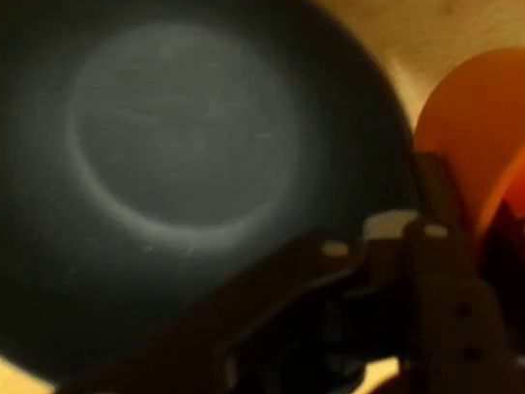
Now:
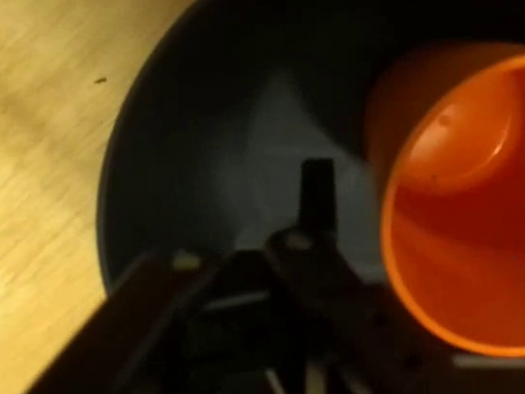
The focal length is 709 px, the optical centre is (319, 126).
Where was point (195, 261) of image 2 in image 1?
on the gripper
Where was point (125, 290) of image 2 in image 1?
on the gripper
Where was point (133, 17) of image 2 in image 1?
out of view
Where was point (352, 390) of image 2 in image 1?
on the gripper
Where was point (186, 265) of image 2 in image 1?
on the gripper
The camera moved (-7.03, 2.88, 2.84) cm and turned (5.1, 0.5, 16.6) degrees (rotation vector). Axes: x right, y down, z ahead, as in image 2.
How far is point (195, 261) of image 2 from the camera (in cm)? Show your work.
Match in image 1: it moves with the camera, so can't triangulate
Depth by eye ≈ 11.6 cm
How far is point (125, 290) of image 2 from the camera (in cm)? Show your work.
Match in image 1: it moves with the camera, so can't triangulate
Depth by eye ≈ 10.9 cm
